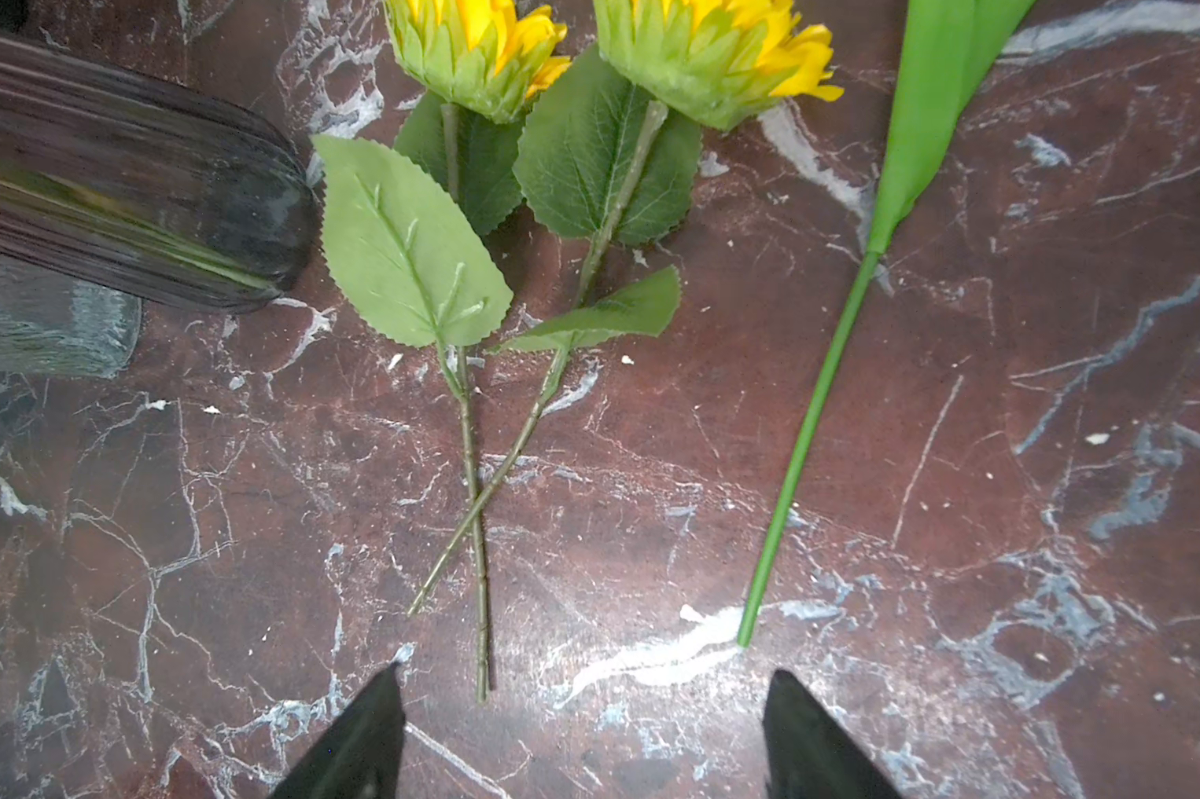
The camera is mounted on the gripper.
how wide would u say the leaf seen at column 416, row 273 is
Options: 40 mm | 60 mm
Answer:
60 mm
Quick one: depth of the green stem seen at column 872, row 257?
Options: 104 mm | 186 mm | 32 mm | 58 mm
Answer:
186 mm
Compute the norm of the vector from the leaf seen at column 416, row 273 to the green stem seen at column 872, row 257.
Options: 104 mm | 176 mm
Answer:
176 mm
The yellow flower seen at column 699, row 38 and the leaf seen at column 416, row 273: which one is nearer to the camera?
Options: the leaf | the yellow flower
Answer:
the yellow flower
